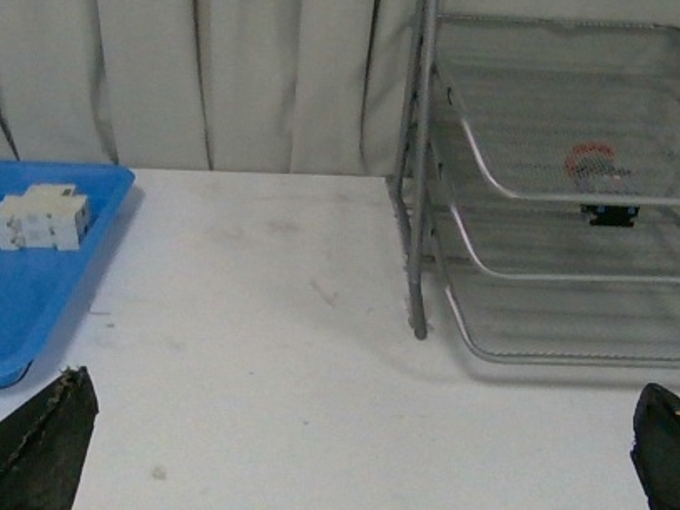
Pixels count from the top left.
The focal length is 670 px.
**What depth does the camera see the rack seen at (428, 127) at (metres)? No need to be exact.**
0.53 m

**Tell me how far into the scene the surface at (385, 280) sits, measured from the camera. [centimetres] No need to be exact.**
59 cm

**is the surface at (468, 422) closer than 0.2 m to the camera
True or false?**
False

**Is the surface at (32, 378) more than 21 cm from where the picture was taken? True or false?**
True

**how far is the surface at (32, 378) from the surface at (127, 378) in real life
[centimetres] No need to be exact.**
7 cm

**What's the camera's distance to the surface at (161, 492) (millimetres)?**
390 mm

